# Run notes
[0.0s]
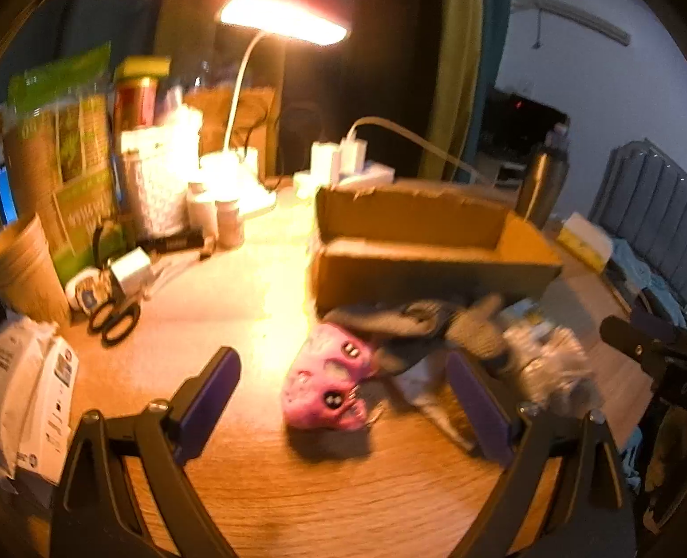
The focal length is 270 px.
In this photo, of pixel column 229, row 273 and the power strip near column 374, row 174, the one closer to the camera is pixel column 229, row 273.
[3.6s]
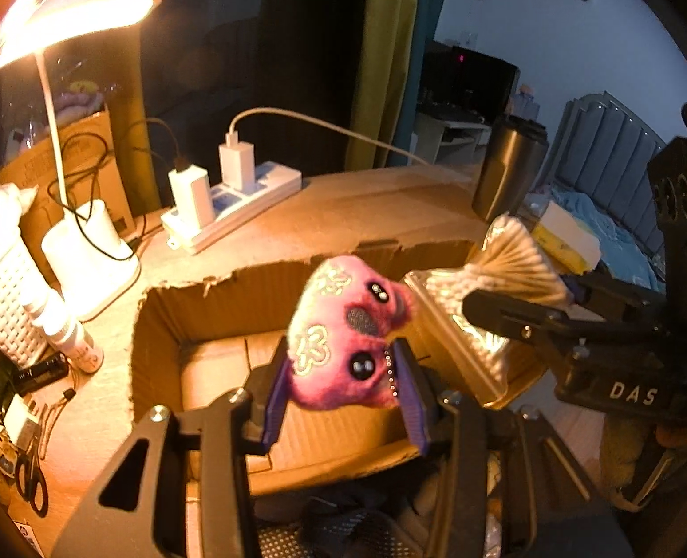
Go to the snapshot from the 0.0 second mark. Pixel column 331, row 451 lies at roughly 5.7 inches from the camera.
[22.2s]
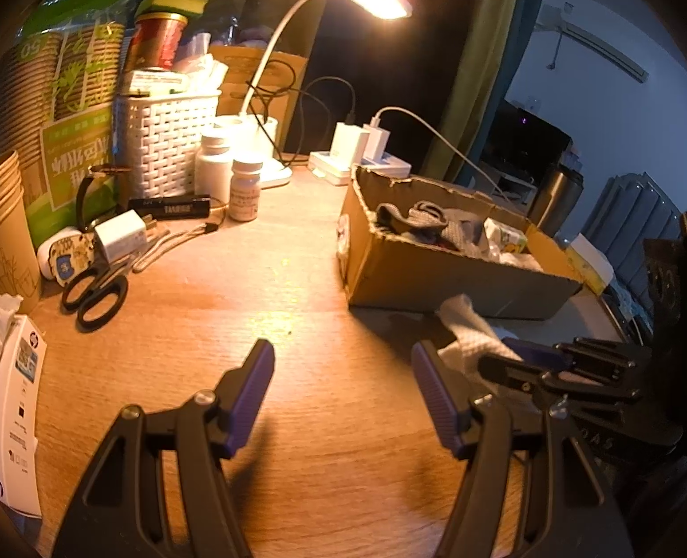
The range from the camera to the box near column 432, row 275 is 7.0 inches.
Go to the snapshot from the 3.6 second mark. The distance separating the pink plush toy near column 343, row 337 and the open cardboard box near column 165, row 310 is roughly 5.2 inches.
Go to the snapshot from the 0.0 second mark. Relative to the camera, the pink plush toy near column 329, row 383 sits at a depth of 6.0 inches.
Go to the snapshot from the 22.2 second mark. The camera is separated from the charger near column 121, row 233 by 6.3 inches.
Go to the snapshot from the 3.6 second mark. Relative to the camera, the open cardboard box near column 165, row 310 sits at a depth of 6.1 inches.
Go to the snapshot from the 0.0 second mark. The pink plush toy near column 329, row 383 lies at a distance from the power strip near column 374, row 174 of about 16.1 inches.
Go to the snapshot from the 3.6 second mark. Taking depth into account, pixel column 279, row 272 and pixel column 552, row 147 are 84.6 inches apart.
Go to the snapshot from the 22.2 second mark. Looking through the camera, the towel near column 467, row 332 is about 6.5 inches away.
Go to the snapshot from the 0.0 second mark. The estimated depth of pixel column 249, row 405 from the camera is 6.3 inches.
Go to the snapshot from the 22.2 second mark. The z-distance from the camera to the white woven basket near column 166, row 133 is 7.4 inches.
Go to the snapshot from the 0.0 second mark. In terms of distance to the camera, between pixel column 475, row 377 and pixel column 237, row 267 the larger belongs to pixel column 237, row 267.
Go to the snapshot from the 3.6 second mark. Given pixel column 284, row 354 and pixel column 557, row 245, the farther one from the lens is pixel column 557, row 245.
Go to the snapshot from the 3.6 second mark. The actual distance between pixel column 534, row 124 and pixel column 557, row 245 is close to 7.2 inches.
